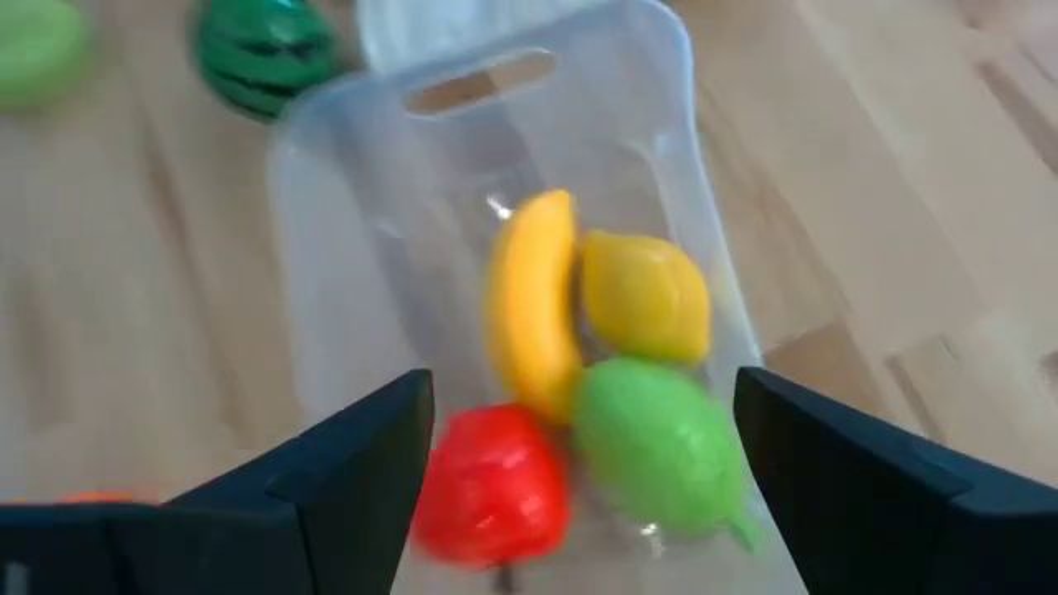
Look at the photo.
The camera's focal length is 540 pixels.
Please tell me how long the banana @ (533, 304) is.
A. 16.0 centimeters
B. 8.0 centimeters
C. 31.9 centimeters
B
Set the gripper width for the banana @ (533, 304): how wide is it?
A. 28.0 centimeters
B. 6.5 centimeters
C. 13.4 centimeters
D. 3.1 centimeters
D
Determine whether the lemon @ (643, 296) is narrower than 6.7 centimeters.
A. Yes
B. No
A
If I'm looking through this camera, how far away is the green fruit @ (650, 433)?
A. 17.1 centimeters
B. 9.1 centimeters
A
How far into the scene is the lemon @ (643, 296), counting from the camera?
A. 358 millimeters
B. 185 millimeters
B
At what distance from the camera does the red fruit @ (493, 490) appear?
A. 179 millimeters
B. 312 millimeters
A
